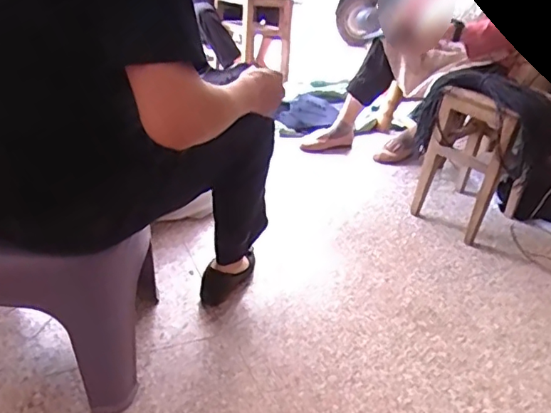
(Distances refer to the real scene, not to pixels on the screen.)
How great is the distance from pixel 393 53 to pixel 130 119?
123.3cm

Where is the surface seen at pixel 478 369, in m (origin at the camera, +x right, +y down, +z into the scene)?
(0.439, 0.353, 1.154)

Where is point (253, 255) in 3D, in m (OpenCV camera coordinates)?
(-0.056, 0.125, 1.365)

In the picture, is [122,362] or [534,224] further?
[534,224]

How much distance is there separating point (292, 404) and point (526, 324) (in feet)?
2.11

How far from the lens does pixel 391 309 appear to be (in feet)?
4.20

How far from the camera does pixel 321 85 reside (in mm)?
2449

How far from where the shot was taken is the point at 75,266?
80.3 cm

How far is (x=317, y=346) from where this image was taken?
114.2cm

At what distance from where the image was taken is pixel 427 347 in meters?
1.19

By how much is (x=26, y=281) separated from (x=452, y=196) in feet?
4.62

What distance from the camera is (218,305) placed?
1.21m

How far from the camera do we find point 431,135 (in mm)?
1552

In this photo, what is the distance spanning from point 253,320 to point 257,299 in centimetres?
7.3

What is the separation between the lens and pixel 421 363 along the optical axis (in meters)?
1.15

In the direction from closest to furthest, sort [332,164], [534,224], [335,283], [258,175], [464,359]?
[258,175], [464,359], [335,283], [534,224], [332,164]

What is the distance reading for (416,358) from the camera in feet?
3.79

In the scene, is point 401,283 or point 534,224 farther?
point 534,224

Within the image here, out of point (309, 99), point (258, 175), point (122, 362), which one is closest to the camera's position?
point (122, 362)

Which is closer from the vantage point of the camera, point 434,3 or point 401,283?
point 401,283

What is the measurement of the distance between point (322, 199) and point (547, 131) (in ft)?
2.26

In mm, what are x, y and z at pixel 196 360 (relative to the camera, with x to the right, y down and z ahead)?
(-157, 309, 1066)

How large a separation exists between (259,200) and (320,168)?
2.755 feet
